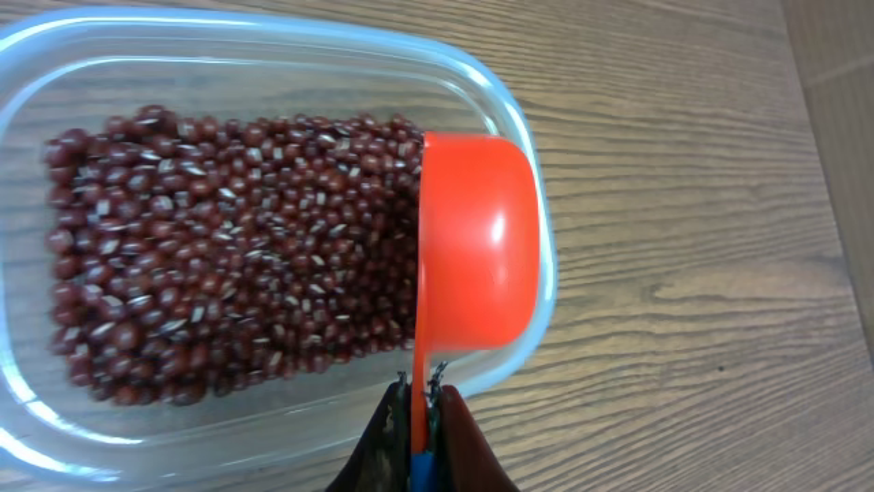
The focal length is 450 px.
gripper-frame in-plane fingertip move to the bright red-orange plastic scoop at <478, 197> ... right by 1 centimeter, then up by 4 centimeters
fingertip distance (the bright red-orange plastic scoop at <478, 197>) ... 5 centimeters
